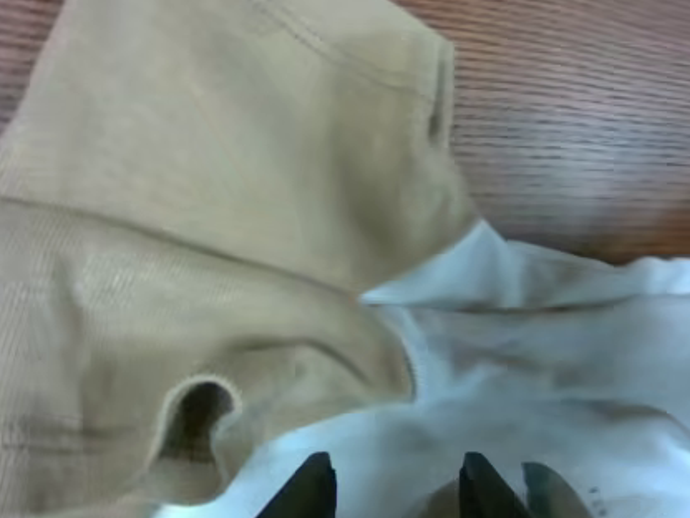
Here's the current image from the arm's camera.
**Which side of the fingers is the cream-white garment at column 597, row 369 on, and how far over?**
Right by 6.1 centimeters.

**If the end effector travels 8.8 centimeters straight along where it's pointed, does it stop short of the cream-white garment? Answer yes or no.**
No.

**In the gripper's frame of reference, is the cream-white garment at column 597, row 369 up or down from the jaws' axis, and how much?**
Down by 2.3 centimeters.

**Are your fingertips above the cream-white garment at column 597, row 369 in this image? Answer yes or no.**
No.

